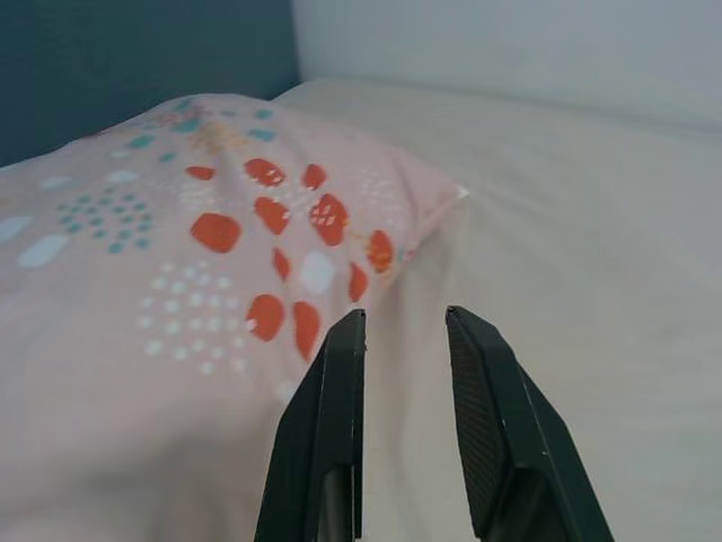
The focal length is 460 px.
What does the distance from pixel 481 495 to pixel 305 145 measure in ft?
1.164

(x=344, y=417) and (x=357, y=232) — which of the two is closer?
(x=344, y=417)

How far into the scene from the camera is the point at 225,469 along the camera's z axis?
0.675ft

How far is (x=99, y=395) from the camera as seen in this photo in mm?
195

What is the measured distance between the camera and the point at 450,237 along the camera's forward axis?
1.668ft

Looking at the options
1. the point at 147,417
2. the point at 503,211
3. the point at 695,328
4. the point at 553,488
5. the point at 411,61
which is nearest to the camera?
the point at 553,488

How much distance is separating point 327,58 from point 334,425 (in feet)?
2.877

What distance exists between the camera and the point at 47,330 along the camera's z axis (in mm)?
206

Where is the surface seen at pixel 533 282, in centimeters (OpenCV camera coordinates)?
(17.0, 2.0, 45.3)

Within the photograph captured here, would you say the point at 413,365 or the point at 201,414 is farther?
the point at 413,365

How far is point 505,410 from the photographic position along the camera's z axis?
0.074 metres

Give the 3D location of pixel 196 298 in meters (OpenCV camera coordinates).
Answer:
(-0.086, 0.018, 0.234)

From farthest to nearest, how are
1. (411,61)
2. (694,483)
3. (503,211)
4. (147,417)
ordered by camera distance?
(411,61)
(503,211)
(694,483)
(147,417)

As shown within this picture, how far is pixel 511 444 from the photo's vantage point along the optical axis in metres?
0.069

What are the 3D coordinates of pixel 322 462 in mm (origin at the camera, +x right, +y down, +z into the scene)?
(-6, 29, 67)

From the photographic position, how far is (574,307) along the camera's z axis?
42.8 centimetres

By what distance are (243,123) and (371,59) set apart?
0.508 metres

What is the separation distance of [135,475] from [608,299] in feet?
1.366

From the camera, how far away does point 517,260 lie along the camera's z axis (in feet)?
1.576

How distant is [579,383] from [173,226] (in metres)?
0.323

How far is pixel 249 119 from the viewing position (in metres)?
0.416

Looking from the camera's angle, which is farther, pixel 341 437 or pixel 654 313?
pixel 654 313

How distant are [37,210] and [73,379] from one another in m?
0.118
